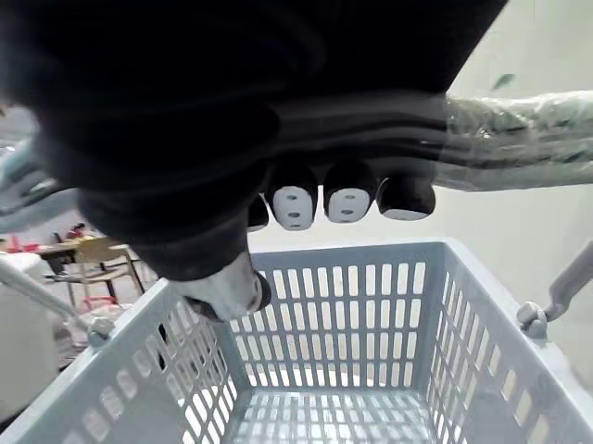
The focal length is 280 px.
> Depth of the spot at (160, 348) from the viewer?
I'd say 0.215 meters.
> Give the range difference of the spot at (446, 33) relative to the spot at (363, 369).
Roughly -0.267 meters.
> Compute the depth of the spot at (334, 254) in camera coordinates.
Maybe 0.273 meters.
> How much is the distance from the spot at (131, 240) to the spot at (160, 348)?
Straight line: 0.184 meters.
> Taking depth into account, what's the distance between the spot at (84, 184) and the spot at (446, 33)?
Close to 0.082 meters.
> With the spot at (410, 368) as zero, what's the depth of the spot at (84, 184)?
About -0.264 meters.
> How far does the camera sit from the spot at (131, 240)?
Around 0.065 meters.
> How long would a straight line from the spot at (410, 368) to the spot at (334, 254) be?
Approximately 0.170 meters.
